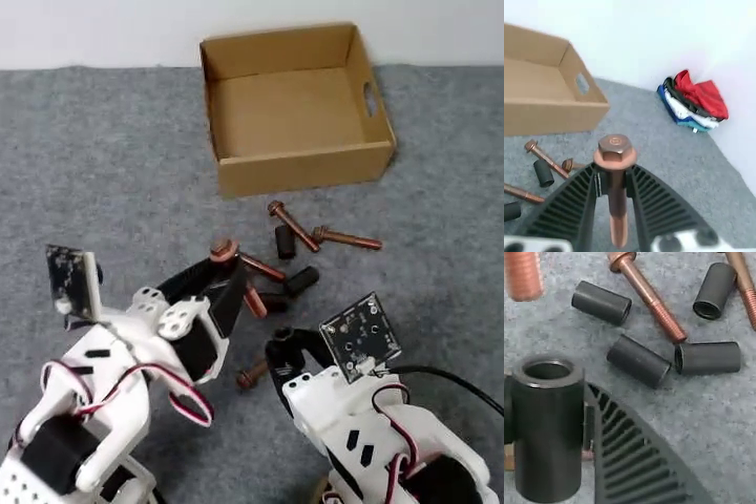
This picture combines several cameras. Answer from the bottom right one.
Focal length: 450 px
Judging by the image, how wide do you think the black sleeve seen at (x=546, y=439) is? I need it in cm.
2.0 centimetres
Give the true size of the black sleeve seen at (x=546, y=439) along its longest axis. I need it in cm.
4.3 centimetres
